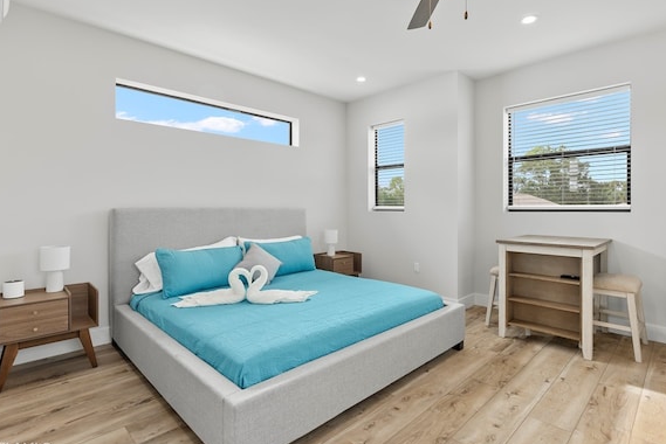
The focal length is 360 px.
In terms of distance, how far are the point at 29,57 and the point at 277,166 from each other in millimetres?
2344

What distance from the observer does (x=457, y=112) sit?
13.0 feet

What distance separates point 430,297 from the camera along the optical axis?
283 cm

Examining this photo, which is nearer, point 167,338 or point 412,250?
point 167,338

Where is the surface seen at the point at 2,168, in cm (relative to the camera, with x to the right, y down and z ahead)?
(-239, -39, 267)

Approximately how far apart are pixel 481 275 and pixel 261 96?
3.37m

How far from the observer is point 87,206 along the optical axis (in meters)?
3.03

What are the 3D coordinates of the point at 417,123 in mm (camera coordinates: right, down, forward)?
(1039, -1217, 4330)

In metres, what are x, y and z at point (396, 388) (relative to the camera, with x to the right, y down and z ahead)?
(0.42, 1.10, 2.38)

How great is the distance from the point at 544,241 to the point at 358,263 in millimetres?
2216

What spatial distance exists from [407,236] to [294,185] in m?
1.57

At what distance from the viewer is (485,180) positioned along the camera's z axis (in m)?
4.19

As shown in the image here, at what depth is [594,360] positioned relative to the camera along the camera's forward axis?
274cm

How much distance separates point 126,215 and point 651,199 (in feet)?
14.9

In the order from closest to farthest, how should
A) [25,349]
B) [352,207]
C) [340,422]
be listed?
1. [340,422]
2. [25,349]
3. [352,207]

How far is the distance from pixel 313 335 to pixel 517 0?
2.74 meters

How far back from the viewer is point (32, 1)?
2.67 m

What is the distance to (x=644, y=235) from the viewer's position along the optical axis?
3.10m

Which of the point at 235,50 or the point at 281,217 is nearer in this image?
the point at 235,50

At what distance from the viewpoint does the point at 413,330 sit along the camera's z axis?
248cm

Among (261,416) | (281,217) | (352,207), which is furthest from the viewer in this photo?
(352,207)

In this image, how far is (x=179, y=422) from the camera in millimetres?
2048

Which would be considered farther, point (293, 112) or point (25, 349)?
point (293, 112)
